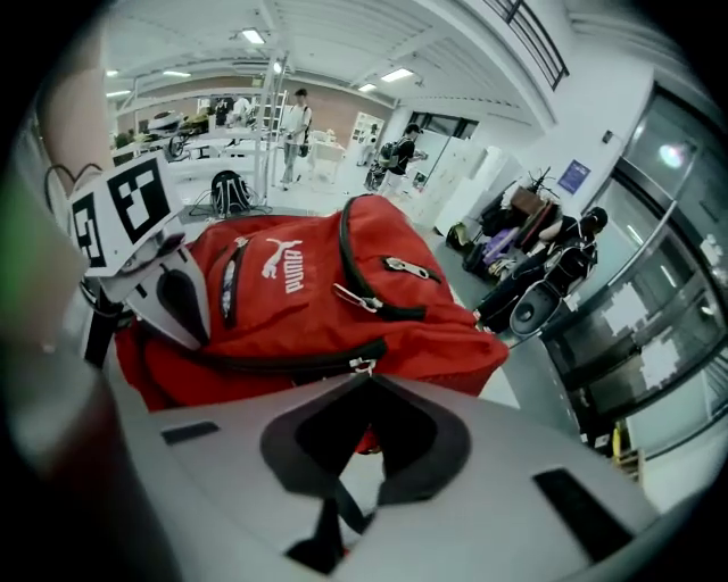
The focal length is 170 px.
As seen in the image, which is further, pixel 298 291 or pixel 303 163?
pixel 303 163

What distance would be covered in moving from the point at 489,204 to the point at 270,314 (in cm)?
283.5

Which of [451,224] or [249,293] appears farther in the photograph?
[451,224]

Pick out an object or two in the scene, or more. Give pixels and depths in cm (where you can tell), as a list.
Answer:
- red backpack [295,306]: 16.7 cm
- main zipper [290,363]

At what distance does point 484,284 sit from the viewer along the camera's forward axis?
7.032ft

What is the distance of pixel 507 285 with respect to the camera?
1.323 m

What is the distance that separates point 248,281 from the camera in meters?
0.172

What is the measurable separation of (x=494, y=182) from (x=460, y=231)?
91.6cm

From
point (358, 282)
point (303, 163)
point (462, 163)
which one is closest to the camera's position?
point (358, 282)

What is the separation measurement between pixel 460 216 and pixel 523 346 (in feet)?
6.785

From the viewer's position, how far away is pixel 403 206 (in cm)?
329.8

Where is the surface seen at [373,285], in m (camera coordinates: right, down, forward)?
(0.003, -0.004, 0.169)

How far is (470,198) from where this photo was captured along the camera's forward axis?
2.229 m

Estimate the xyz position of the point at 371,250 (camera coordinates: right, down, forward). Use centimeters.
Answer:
(0.1, -4.5, 19.4)

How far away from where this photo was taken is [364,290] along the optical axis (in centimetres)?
16.2

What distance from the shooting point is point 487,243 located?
2006mm

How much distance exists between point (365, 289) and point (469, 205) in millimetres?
2883

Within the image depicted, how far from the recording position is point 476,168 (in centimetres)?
214.4
